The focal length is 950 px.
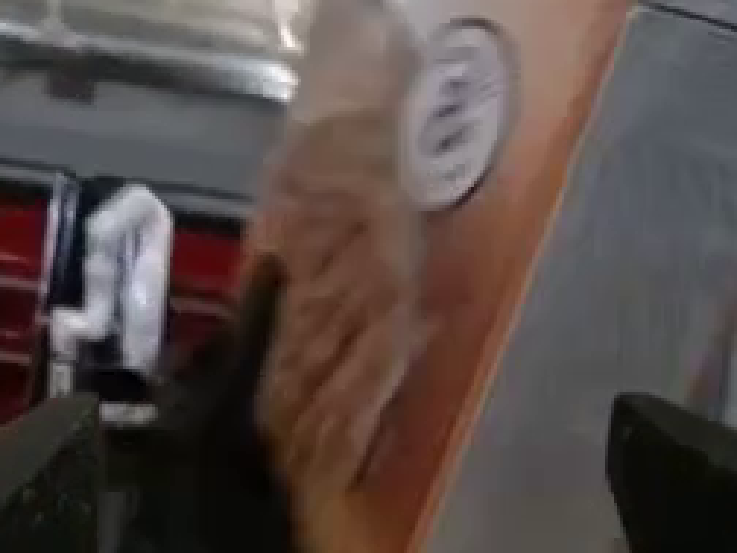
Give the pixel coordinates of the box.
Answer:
(524, 182)

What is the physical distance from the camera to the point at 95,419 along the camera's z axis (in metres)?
0.099

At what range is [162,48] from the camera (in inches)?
183.05

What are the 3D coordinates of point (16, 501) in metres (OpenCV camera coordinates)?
(-0.029, 0.019, 0.076)

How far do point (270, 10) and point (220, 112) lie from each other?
585 mm

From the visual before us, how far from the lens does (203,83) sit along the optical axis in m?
4.867

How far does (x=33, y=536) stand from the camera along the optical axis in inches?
3.15

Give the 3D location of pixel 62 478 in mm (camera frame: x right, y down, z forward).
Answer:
(-29, 19, 87)

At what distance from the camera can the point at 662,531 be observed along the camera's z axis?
3.86 inches

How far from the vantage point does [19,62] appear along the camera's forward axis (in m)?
4.728

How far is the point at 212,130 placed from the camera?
4.870 m

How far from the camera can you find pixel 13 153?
184.07 inches
